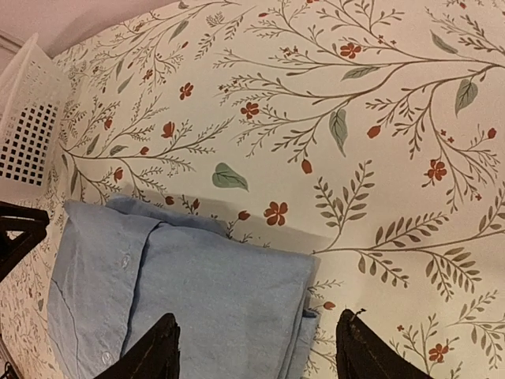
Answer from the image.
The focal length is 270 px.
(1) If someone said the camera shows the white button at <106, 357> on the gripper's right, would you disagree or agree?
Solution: disagree
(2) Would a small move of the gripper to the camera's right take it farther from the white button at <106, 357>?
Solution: yes
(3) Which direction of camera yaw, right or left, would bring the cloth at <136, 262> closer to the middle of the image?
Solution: left
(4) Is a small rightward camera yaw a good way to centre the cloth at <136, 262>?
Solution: no
